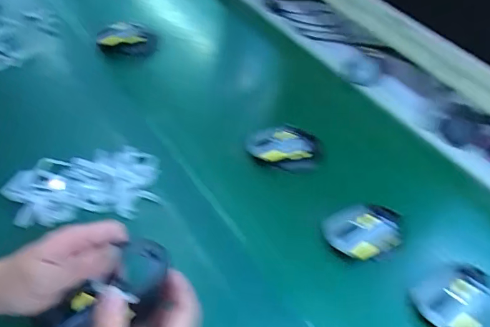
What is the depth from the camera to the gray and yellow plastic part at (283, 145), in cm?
60.0
